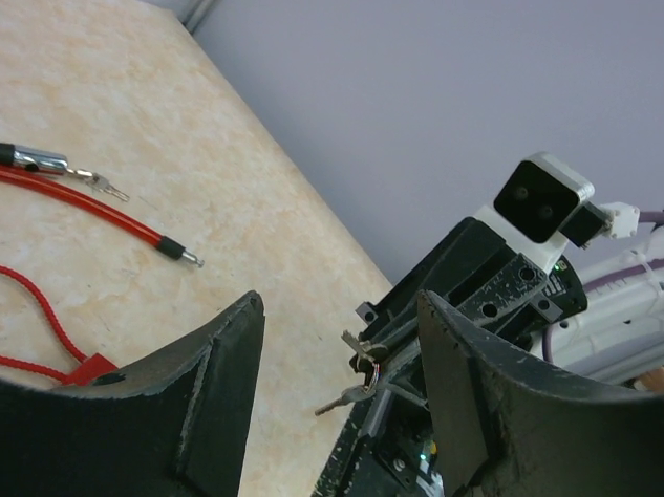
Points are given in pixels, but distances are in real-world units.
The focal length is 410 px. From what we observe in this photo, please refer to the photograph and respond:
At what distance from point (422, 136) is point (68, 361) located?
0.623m

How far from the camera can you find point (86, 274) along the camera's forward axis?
347mm

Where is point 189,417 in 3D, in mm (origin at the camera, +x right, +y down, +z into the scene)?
(-27, 32, 78)

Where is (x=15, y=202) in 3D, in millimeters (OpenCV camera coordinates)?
(-260, -38, 337)

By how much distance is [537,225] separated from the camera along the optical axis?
0.242 meters

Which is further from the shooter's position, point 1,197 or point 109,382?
point 1,197

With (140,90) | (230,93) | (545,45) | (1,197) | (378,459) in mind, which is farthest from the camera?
(230,93)

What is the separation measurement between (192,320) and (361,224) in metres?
0.472

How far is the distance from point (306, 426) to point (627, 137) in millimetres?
631

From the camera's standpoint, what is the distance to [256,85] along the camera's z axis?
0.809 metres

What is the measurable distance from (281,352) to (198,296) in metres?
0.113

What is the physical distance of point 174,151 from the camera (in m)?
0.531

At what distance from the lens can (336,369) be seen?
516mm

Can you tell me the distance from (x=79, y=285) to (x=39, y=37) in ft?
1.083

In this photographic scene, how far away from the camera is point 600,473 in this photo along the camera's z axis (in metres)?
0.049

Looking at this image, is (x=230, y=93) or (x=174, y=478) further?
(x=230, y=93)

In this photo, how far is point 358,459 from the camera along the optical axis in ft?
1.471

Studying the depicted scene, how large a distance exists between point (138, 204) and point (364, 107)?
1.515 ft

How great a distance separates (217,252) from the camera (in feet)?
1.581

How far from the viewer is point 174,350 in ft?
0.306

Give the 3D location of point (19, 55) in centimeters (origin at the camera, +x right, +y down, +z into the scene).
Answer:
(-32.9, -20.4, 43.3)

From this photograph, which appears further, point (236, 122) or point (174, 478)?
point (236, 122)

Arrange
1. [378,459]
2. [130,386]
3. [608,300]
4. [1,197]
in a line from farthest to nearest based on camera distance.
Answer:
[378,459]
[608,300]
[1,197]
[130,386]
